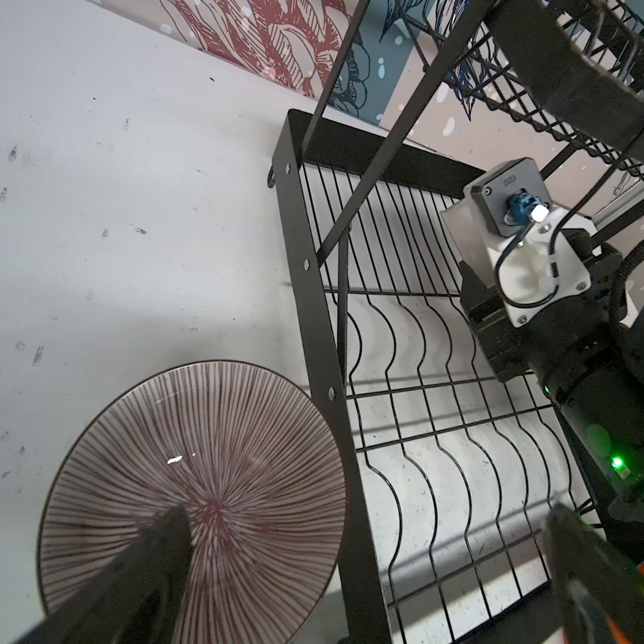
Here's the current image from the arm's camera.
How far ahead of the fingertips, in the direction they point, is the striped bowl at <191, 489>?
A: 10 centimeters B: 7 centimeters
B
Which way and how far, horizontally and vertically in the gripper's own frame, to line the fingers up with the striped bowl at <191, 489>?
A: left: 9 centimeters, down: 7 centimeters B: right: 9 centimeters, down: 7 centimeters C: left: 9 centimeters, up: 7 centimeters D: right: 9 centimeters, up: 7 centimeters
A
